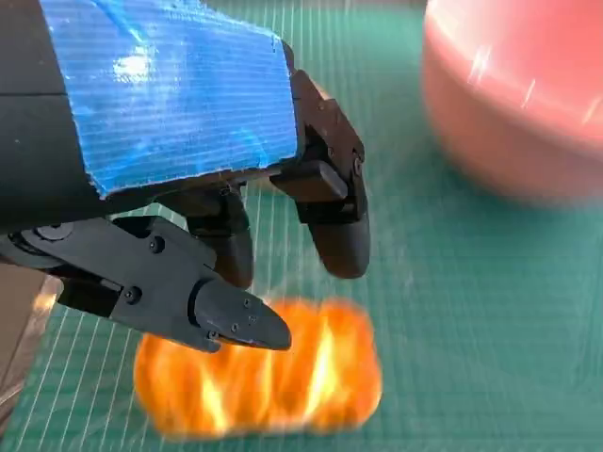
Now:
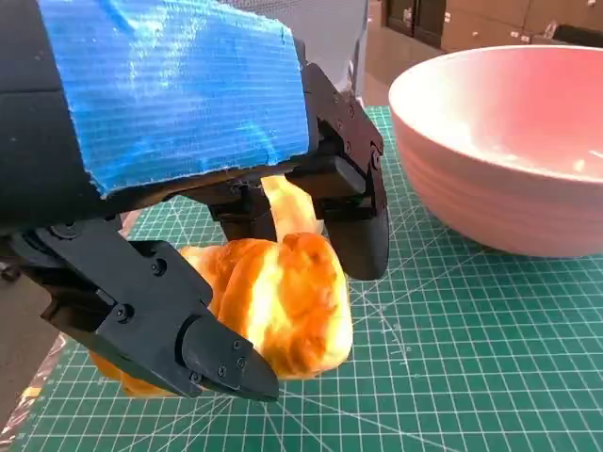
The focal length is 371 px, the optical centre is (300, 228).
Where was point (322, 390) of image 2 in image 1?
hidden
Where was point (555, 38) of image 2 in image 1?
out of view
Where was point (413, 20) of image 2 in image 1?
out of view
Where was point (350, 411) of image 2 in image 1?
hidden
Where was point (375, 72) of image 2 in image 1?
out of view
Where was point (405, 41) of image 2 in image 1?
out of view
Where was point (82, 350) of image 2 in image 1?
hidden
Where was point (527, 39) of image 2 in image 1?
out of view
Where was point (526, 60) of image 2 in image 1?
out of view
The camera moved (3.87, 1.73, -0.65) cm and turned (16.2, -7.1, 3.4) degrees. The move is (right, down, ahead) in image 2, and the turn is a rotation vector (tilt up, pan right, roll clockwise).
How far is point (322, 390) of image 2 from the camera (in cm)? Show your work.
Same point in image 1: hidden, so can't triangulate
Depth by eye ≈ 19.6 cm
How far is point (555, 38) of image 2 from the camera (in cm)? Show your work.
Same point in image 1: out of view, so can't triangulate
Depth by eye ≈ 167.2 cm
